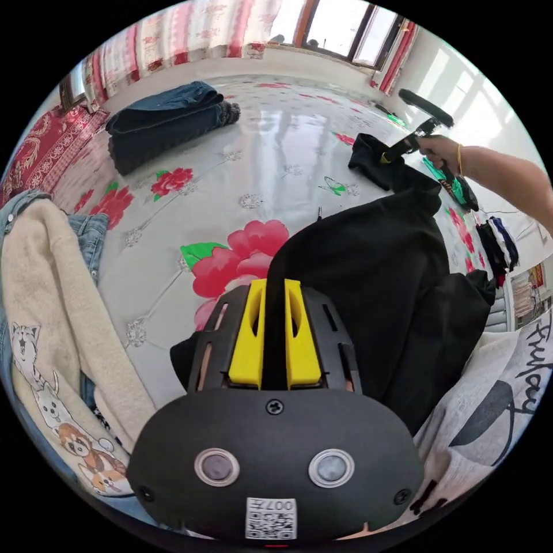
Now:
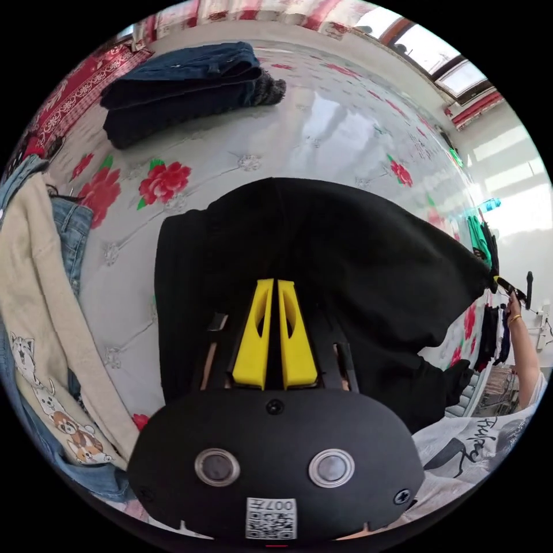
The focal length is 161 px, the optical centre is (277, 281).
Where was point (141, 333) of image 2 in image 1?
[168, 289]
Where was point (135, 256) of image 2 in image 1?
[158, 229]
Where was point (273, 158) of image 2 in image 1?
[249, 151]
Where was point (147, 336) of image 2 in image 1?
[175, 288]
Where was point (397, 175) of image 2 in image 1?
[344, 141]
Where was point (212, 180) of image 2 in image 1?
[211, 170]
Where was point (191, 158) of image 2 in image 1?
[189, 163]
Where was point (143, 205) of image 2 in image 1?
[159, 197]
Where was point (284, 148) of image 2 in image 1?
[255, 144]
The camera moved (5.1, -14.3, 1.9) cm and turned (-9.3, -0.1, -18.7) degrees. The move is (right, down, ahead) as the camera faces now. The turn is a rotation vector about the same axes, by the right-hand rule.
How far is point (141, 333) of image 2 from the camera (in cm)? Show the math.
Same point in image 1: (168, 289)
Lens distortion: too large to triangulate
Depth ≈ 17.1 cm
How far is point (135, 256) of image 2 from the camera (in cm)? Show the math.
Same point in image 1: (158, 229)
Lens distortion: too large to triangulate
Depth ≈ 17.8 cm
